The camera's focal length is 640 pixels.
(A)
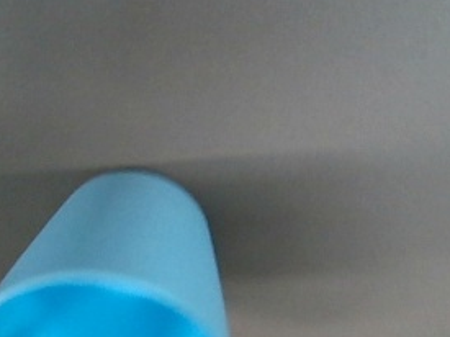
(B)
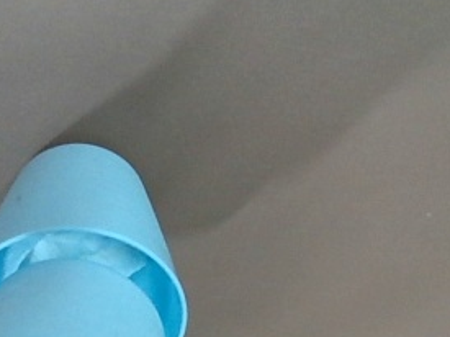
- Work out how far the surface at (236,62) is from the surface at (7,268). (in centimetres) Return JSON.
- {"result_cm": 12.3}
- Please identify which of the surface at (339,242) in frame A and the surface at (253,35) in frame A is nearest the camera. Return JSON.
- {"result": "surface at (253,35) in frame A"}
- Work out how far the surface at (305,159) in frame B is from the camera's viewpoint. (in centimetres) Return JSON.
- {"result_cm": 28.8}
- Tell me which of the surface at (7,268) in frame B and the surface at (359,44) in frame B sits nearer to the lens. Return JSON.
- {"result": "surface at (7,268) in frame B"}
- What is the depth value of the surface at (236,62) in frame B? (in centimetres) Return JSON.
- {"result_cm": 26.3}
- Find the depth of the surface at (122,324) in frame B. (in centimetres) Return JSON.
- {"result_cm": 16.3}
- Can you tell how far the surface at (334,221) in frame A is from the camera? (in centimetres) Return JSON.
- {"result_cm": 24.3}
